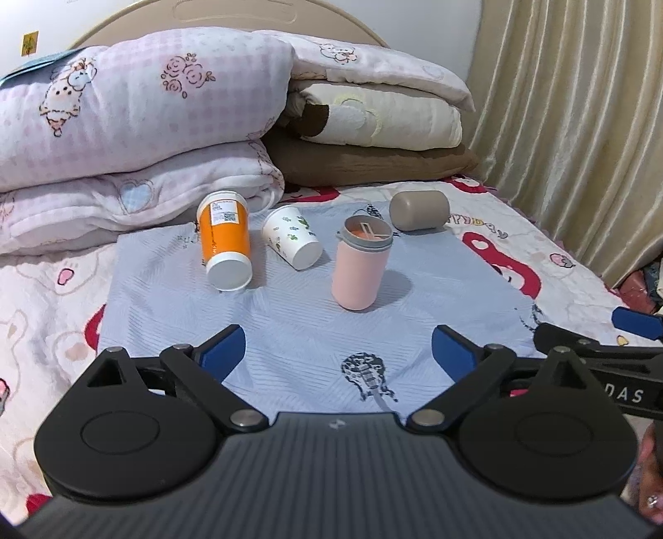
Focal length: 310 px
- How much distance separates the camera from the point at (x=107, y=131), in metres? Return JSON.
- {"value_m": 0.346}
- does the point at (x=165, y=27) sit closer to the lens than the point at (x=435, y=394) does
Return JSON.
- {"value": false}
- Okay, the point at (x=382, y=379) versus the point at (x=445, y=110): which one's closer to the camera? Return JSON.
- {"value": "point at (x=382, y=379)"}
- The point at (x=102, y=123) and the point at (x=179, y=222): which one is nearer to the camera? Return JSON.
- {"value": "point at (x=102, y=123)"}
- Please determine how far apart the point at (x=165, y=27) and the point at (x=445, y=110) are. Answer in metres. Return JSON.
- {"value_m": 0.887}
